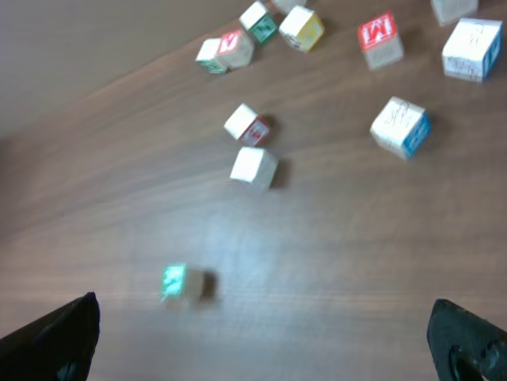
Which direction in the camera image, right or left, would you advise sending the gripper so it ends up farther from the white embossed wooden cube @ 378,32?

left

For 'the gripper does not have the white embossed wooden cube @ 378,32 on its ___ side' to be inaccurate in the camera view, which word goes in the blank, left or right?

right

